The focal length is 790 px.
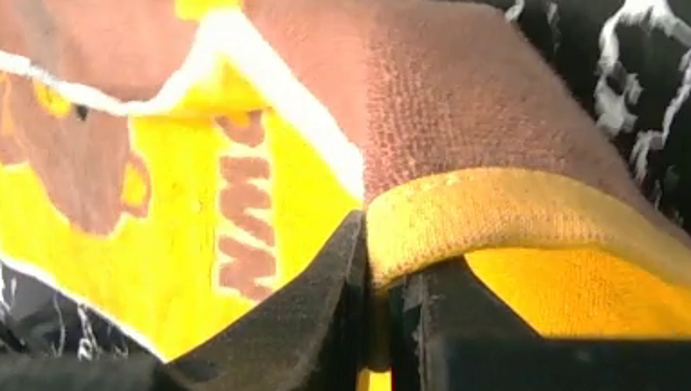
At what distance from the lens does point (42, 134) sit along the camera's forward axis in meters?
0.434

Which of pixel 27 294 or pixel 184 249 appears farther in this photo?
pixel 27 294

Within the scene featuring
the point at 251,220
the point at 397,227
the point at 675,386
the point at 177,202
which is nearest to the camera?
the point at 675,386

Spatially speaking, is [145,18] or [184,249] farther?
[184,249]

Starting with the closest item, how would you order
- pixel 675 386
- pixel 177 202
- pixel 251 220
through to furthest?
1. pixel 675 386
2. pixel 251 220
3. pixel 177 202

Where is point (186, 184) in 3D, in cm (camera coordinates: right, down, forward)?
(-6.4, -0.5, 33.3)

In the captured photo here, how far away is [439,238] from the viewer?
0.123m

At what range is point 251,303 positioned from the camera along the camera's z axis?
318 mm

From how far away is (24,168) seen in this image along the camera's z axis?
0.466 m

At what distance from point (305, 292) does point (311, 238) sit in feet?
0.575

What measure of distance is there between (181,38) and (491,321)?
23.0 cm

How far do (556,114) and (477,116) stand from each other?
0.019 m

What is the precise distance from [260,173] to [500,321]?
20.8 cm

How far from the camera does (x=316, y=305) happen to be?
0.318ft

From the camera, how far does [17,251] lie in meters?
0.509

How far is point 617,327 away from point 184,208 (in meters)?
0.220

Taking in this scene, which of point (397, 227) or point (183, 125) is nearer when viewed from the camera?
point (397, 227)

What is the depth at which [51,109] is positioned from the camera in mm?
417

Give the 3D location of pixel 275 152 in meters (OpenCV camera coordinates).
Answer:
(-0.024, -0.016, 0.280)

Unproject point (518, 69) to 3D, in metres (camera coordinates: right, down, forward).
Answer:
(0.039, -0.028, 0.169)

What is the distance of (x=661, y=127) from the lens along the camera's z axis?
0.172 metres

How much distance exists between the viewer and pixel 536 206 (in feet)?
0.435

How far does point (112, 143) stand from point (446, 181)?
0.269m
